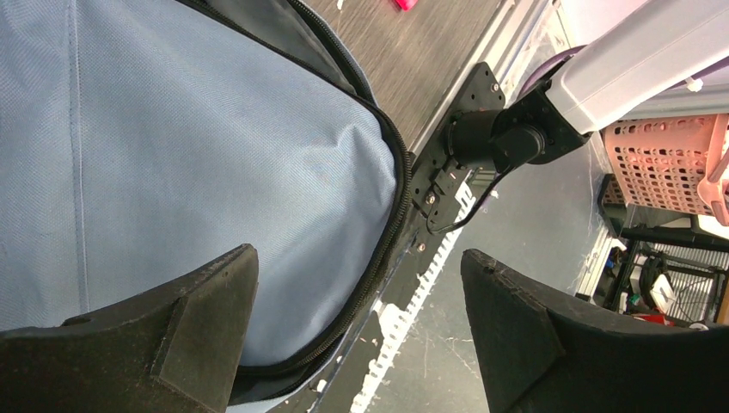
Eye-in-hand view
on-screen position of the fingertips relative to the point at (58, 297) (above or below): above
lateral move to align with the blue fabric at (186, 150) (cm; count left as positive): 9.0
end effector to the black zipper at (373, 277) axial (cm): 3.0
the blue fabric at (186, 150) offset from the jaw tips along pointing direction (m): 0.064
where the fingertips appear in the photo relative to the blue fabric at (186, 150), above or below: below
